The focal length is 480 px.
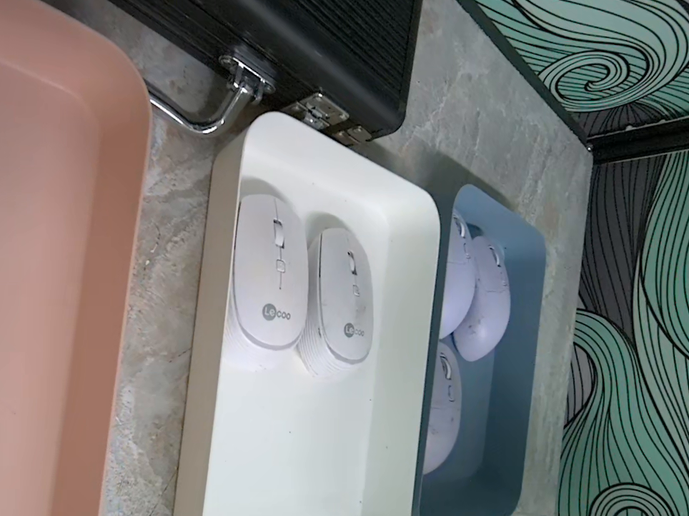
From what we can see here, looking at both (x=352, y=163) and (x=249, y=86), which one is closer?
(x=249, y=86)

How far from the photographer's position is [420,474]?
357 millimetres

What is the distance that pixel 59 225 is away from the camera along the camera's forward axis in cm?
21.7

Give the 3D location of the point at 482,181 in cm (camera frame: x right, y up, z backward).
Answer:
(13.4, 6.8, -52.4)

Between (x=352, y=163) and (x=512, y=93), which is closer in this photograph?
(x=352, y=163)

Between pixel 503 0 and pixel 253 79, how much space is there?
0.390 meters

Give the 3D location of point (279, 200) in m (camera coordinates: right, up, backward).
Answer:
(-0.043, 0.032, -0.303)

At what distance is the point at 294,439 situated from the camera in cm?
31.8

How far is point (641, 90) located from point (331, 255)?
554 millimetres

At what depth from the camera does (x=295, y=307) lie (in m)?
0.287

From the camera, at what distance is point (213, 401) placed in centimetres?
23.4

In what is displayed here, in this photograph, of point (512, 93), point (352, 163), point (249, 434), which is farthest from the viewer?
point (512, 93)

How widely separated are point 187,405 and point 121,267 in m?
0.093

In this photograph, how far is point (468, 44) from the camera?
50.4 centimetres

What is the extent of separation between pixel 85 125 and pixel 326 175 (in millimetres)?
153

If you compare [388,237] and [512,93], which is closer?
[388,237]

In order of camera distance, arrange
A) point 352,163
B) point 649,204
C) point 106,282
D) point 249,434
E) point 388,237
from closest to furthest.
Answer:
point 106,282
point 249,434
point 352,163
point 388,237
point 649,204

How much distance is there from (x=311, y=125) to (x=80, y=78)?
5.25 inches

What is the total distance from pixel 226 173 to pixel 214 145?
0.091 ft

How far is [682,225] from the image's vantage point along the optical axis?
0.714 metres

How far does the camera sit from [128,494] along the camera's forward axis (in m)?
0.233

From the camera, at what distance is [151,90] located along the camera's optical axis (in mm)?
252

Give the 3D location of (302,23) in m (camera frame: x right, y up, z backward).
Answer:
(-0.023, 0.106, -0.256)
